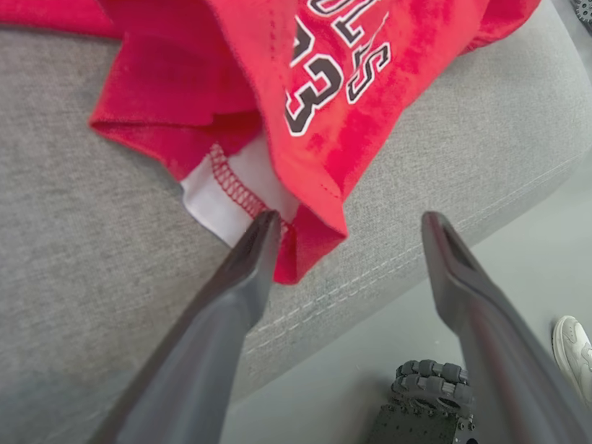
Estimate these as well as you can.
camera distance difference the white shoe at (573,351) vs point (380,151): 515 millimetres
camera distance difference point (531,132) vs point (449,248): 176 millimetres
camera distance difference point (305,103) vs point (42,245): 23 millimetres
point (157,157) depth: 98 millimetres
direct distance point (157,157)–the white shoe at (573,351): 889 millimetres
